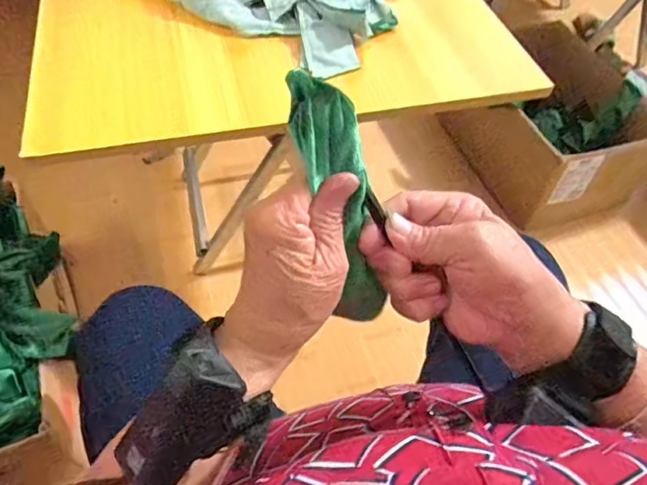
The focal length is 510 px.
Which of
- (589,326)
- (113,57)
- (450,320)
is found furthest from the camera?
(113,57)

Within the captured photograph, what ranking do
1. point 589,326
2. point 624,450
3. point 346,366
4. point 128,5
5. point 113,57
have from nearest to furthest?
point 624,450
point 589,326
point 113,57
point 128,5
point 346,366

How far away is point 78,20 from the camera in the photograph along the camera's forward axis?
2.124 feet

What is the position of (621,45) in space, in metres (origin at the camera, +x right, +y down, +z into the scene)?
(1.004, -0.664, 1.716)

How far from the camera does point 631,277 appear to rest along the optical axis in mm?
1117

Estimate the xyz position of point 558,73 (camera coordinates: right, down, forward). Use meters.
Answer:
(0.606, -0.436, 1.311)

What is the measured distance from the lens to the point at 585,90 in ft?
4.068

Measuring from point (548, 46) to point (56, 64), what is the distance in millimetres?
1150

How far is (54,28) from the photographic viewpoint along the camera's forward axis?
2.072 feet

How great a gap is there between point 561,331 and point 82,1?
2.322 ft

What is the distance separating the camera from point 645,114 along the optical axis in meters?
1.495

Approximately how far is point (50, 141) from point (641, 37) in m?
1.832

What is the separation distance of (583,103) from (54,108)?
1193mm

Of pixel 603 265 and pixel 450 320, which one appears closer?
pixel 450 320

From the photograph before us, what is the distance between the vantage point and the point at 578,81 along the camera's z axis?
4.067 feet

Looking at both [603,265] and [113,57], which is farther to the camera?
[603,265]

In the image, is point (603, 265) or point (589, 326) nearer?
point (589, 326)

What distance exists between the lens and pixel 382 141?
4.174 ft

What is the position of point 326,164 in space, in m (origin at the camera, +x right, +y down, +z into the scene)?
(0.002, -0.040, 0.260)

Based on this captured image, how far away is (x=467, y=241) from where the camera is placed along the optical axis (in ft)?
0.845

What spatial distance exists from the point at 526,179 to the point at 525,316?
3.116 feet

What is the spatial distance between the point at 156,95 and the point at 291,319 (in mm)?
415

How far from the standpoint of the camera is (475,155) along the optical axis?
1.259m
